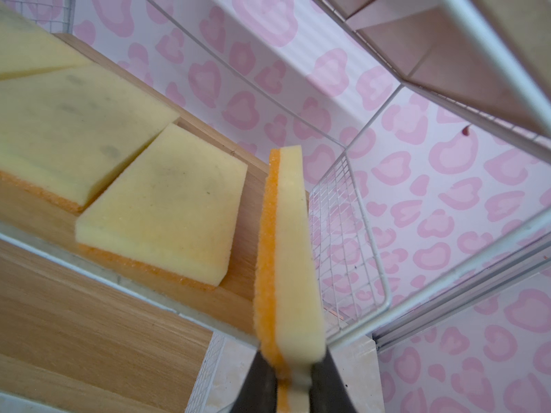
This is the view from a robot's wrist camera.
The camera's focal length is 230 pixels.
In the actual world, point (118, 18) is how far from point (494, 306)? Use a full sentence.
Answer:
The estimated distance from point (494, 306) to point (118, 18) is 81.0 cm.
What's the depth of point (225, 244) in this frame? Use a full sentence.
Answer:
The estimated depth of point (225, 244) from the camera is 14.1 cm.
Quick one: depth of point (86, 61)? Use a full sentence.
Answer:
The camera is separated from point (86, 61) by 18.5 cm.
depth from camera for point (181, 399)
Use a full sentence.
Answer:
Point (181, 399) lies at roughly 29.4 cm from the camera.
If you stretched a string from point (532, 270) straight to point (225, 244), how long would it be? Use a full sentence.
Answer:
The direct distance between point (532, 270) and point (225, 244) works out to 56.7 cm.
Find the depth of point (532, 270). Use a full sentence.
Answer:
Point (532, 270) has a depth from the camera of 38.9 cm.
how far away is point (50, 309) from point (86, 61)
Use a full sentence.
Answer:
In the real scene, point (86, 61) and point (50, 309) are separated by 26.6 cm, point to point.
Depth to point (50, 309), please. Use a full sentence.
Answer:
The camera sees point (50, 309) at a depth of 28.9 cm.
